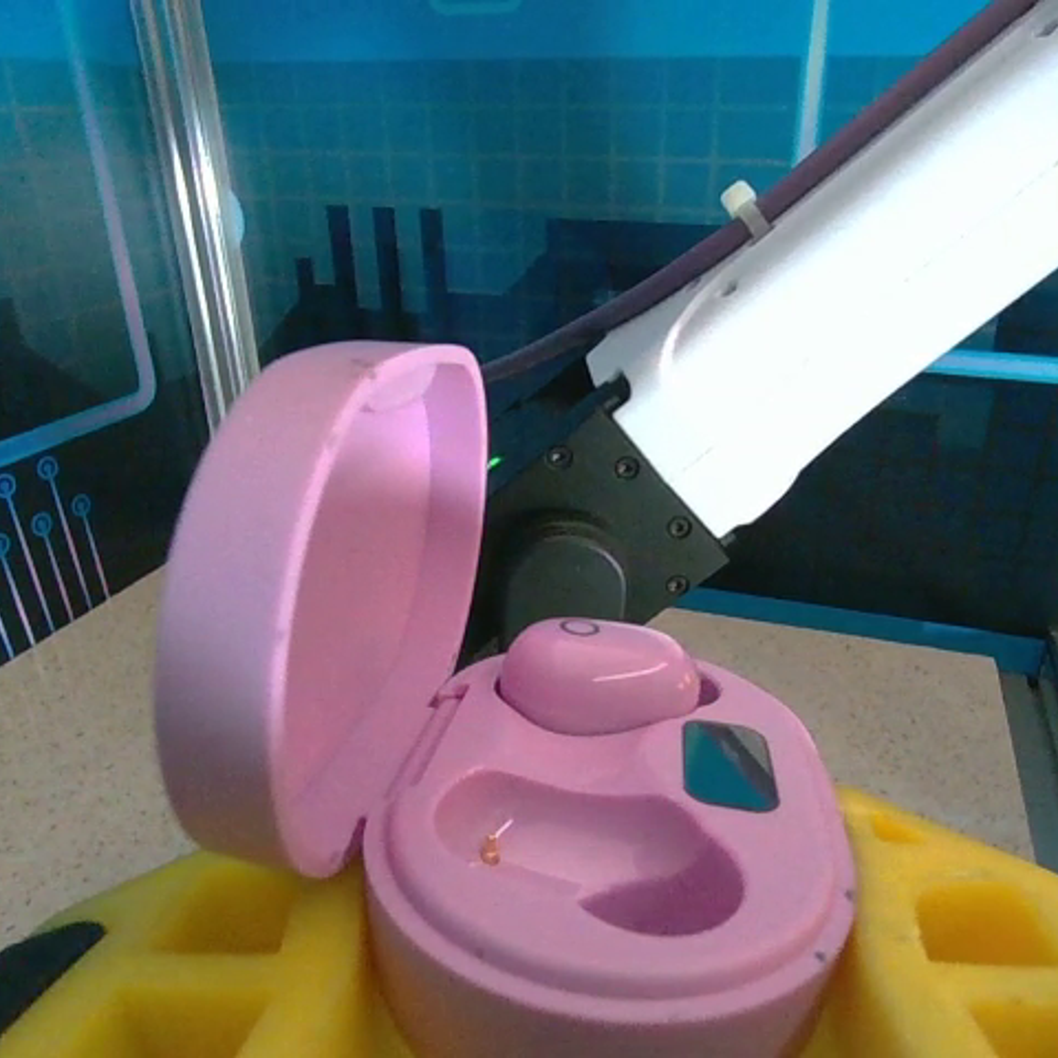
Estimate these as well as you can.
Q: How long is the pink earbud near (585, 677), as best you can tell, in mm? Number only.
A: 23
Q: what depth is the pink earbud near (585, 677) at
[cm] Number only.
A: 9.2
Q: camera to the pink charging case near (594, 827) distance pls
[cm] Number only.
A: 7.8
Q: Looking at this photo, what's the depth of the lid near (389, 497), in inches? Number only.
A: 4.0
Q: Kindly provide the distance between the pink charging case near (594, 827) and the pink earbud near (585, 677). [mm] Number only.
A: 18
